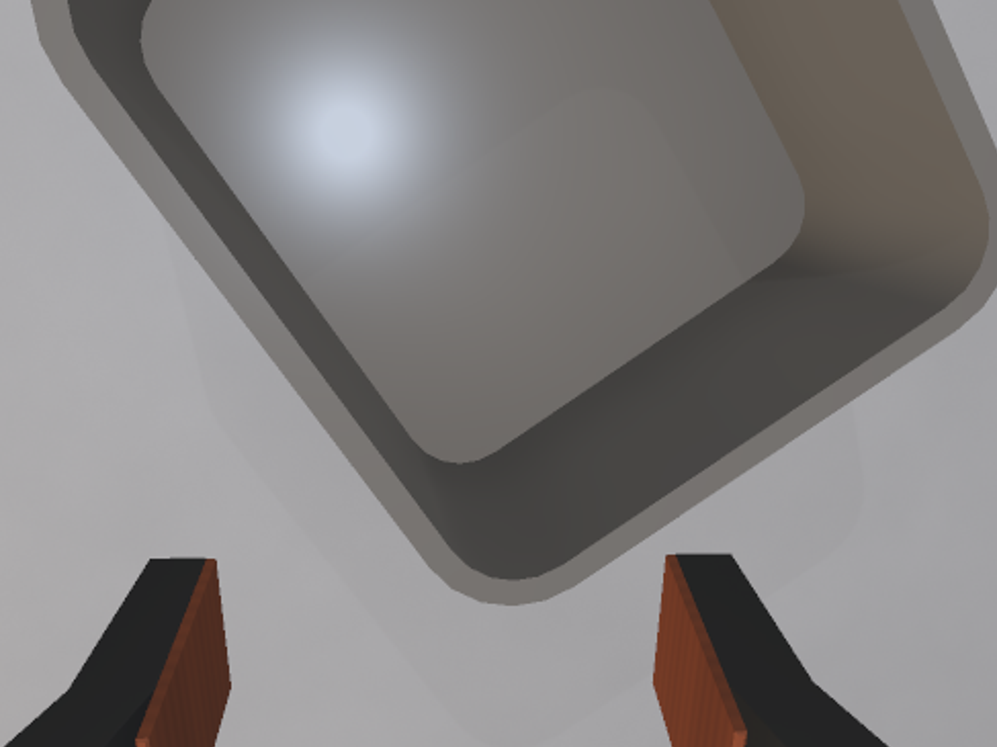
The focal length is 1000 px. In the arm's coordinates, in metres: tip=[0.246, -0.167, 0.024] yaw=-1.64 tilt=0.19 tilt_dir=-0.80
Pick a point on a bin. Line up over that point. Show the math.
Bin: at (549, 207)
Spot straight below the gripper: (408, 503)
Gap right in the picture ~ 0.043 m
Gap up in the picture ~ 0.047 m
Picture right, in the arm's axes = (cos(yaw), sin(yaw)) = (cos(-1.64), sin(-1.64)) = (-0.069, -0.998)
Picture up, in the arm's axes = (-sin(yaw), cos(yaw)) = (0.998, -0.069)
Move = gap right * picture right + gap up * picture up = 0.043 * (-0.069, -0.998) + 0.047 * (0.998, -0.069) = (0.044, -0.046) m
New position = tip + move = (0.246, -0.167) + (0.044, -0.046) = (0.290, -0.213) m
Distance to move = sqrt(0.044**2 + (-0.046)**2) = 0.064 m
Lined up to begin with (within 0.02 m)? 0.064 >= 0.02, so no
